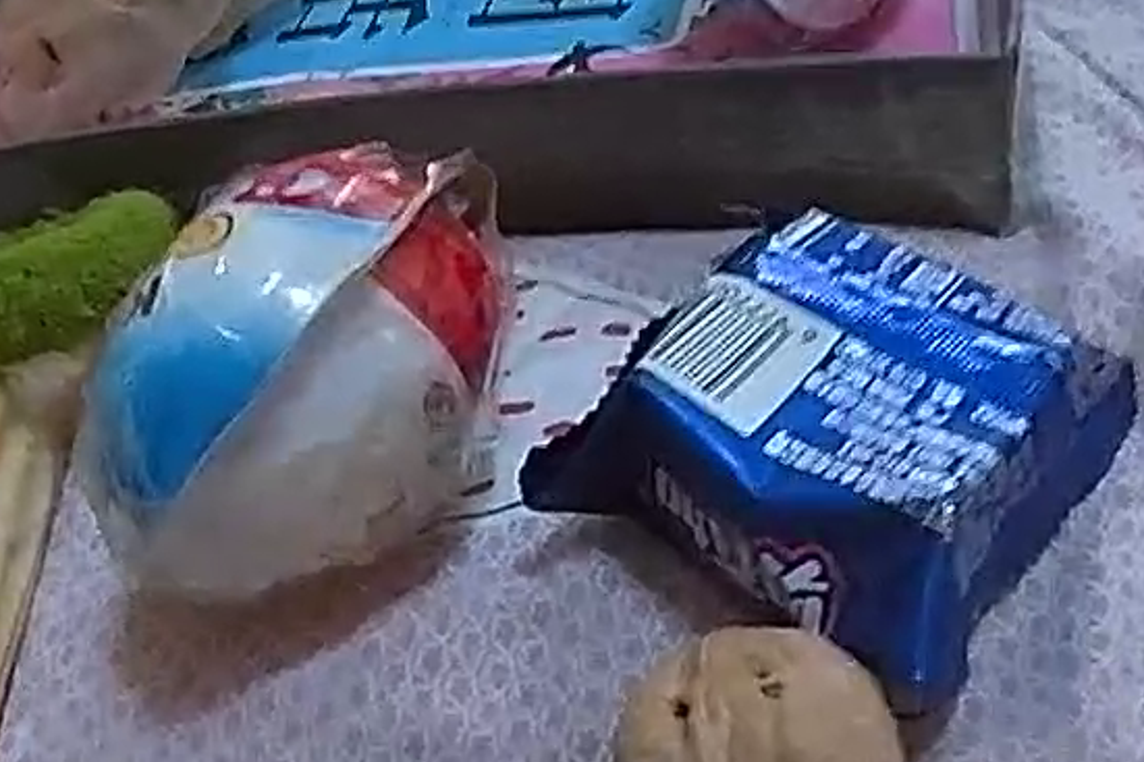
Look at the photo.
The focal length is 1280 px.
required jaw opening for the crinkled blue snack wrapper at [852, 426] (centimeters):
6
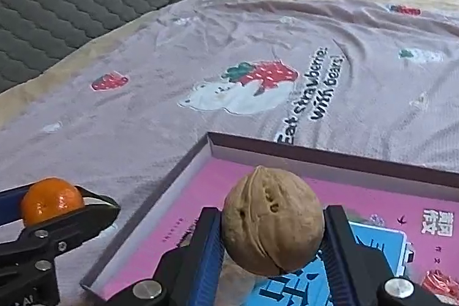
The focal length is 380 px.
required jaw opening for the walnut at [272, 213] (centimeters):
3
